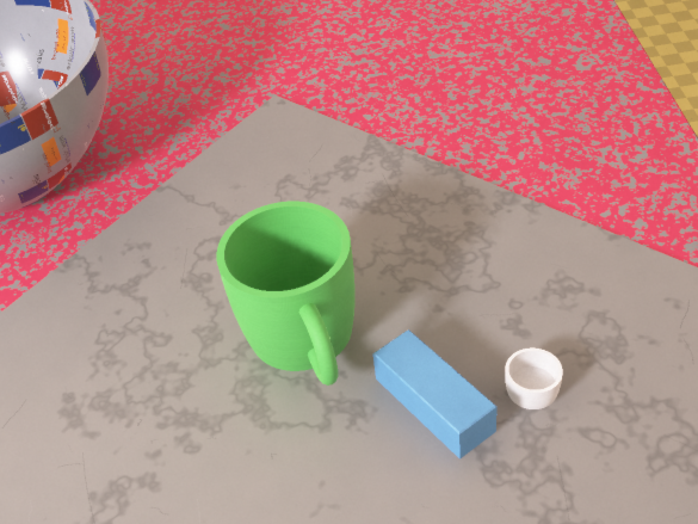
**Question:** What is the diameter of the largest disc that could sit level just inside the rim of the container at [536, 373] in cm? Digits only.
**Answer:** 3

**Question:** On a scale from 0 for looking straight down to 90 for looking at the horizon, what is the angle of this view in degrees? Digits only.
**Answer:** 44

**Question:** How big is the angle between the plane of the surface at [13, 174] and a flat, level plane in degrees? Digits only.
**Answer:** 70

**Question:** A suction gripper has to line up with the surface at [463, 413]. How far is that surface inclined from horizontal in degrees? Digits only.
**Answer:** 0

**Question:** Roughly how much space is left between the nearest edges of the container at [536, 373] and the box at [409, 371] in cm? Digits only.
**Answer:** 2

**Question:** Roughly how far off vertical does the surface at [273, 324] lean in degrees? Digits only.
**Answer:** 2

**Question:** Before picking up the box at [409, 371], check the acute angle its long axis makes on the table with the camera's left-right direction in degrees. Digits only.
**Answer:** 52

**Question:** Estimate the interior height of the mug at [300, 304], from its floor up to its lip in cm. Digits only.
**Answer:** 7

